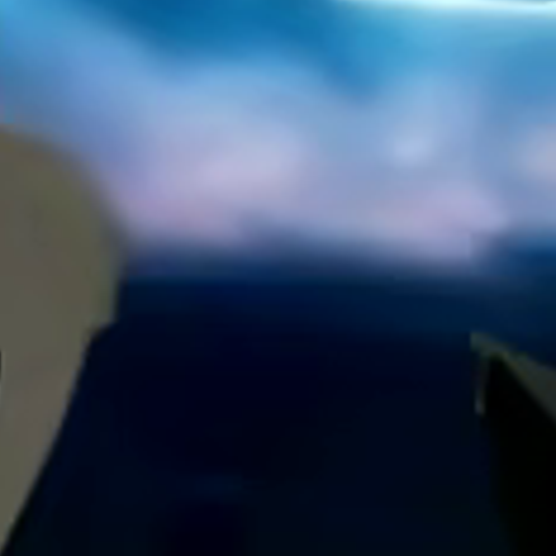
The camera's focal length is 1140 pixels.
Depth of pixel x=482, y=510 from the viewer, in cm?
40.7
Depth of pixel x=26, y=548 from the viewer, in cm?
40.0
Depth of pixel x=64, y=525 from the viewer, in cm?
40.1
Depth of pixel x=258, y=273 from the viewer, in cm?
40.8
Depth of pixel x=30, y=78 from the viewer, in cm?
40.9
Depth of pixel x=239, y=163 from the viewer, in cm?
40.7
